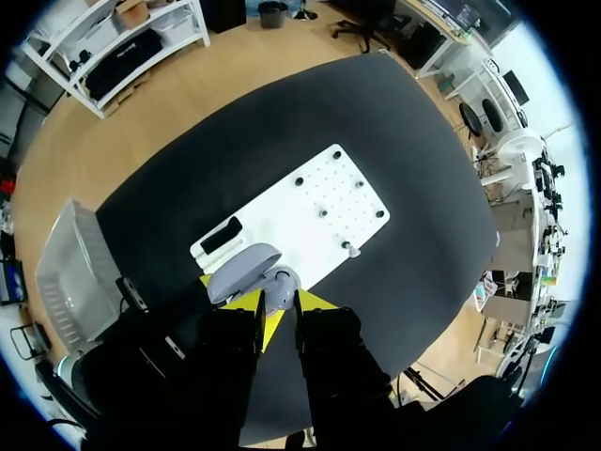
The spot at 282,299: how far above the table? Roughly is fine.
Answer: It's 19 cm up.
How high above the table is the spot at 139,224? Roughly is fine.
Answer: Its height is 0 cm.
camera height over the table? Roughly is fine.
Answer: The camera is at 30 cm.
